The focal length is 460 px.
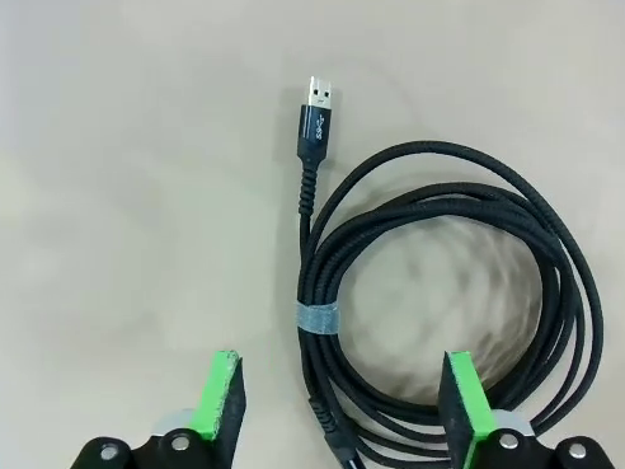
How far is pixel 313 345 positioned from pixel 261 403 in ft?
0.161

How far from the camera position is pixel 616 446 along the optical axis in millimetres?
215

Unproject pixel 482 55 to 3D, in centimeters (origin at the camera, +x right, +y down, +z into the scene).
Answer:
(7.9, -8.5, 19.6)

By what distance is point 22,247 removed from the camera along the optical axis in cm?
21.5

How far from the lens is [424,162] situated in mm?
203

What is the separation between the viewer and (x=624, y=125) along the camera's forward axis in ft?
0.642

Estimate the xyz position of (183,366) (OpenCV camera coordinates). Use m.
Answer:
(-0.065, 0.066, 0.218)

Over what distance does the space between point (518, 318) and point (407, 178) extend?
0.089m

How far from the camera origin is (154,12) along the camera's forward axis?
0.199 meters

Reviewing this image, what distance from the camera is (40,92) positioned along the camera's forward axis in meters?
0.206

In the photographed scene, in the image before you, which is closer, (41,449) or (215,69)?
(215,69)

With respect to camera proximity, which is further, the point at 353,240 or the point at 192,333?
the point at 192,333

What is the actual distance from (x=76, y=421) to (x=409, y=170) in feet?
0.743

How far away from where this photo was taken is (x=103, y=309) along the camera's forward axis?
8.54 inches

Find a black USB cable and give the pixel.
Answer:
(451, 289)

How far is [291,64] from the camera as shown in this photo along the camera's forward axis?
7.89 inches

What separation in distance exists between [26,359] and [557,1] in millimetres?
348
